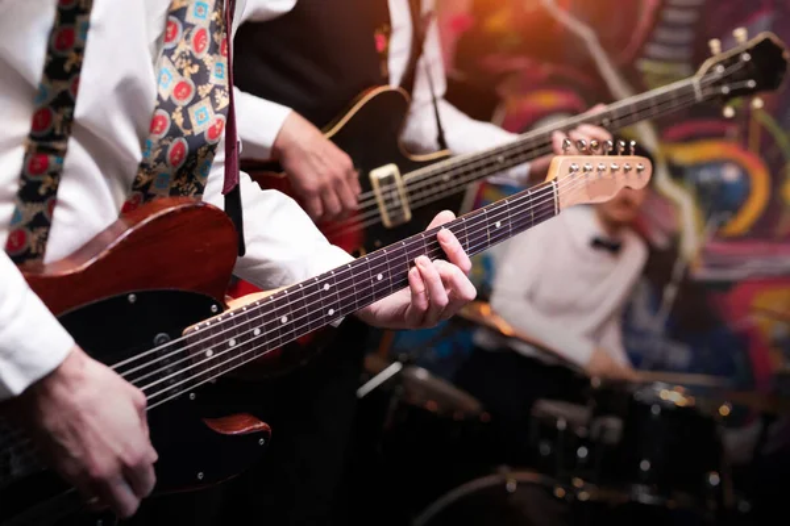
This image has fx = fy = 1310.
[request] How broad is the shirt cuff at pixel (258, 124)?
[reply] About 0.07m.
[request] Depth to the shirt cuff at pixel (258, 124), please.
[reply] About 1.99m.
